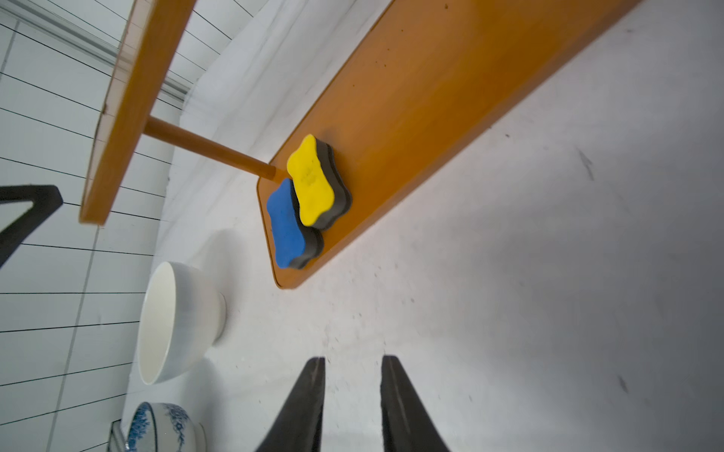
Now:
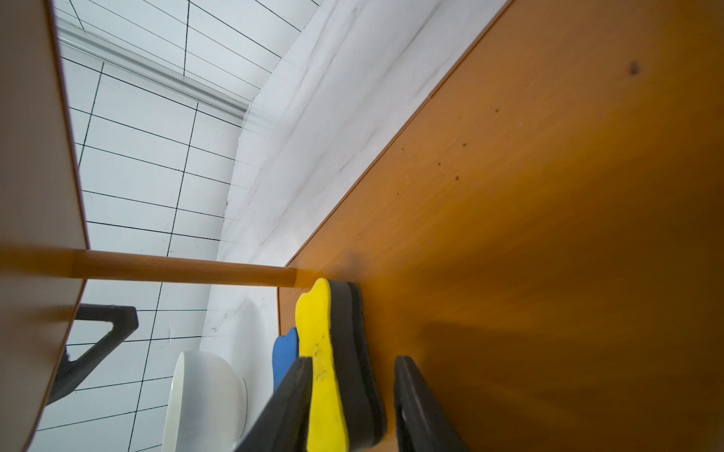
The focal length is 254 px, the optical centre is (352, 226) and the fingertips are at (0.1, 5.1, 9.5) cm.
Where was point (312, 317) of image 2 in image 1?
[302, 157]
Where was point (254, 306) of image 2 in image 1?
[225, 232]
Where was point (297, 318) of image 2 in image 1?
[289, 168]
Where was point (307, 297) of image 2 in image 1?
[297, 152]
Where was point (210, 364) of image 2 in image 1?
[194, 272]
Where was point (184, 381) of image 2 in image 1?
[174, 278]
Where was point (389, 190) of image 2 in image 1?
[345, 85]
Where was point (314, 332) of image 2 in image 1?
[305, 163]
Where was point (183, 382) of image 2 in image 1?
[174, 278]
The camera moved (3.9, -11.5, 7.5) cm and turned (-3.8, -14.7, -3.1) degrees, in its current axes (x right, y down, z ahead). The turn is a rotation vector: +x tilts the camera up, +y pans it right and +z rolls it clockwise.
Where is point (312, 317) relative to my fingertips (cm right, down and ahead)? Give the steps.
Match in image 1: (302, 157)
Lens distortion: small
Corrected for the turn = (302, 157) rotated by (3.8, 14.7, 3.1) degrees = (372, 139)
Shift in y = 139 - 317 = -178 px
Pixels from centre = 139 - 226 = -87 px
Depth = (focal length * move down - pixels from centre * move ahead) / shift = (254 * (-11.5) - (-87) * 7.5) / (-178) = (-2921 - (-652.5)) / (-178) = -2268.5 / (-178) = 12.7 cm
Right of the camera ≈ -2.0 cm
Down from the camera ≈ 4.3 cm
Offset = (right, down, depth) - fingertips = (-2.0, 4.3, 12.7) - (0.1, 5.1, 9.5) = (-2.1, -0.8, 3.2) cm
Between the fingers? no
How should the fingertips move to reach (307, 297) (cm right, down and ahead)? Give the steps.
Match in image 1: (297, 152)
Lens distortion: small
Corrected for the turn = (297, 152) rotated by (3.8, 14.7, 3.1) degrees = (367, 134)
Shift in y = 134 - 297 = -163 px
Pixels from centre = 134 - 226 = -92 px
Depth = (focal length * move down - pixels from centre * move ahead) / shift = (254 * (-11.5) - (-92) * 7.5) / (-163) = (-2921 - (-690)) / (-163) = -2231 / (-163) = 13.7 cm
Right of the camera ≈ -2.4 cm
Down from the camera ≈ 3.6 cm
Offset = (right, down, depth) - fingertips = (-2.4, 3.6, 13.7) - (0.1, 5.1, 9.5) = (-2.5, -1.5, 4.2) cm
Between the fingers? no
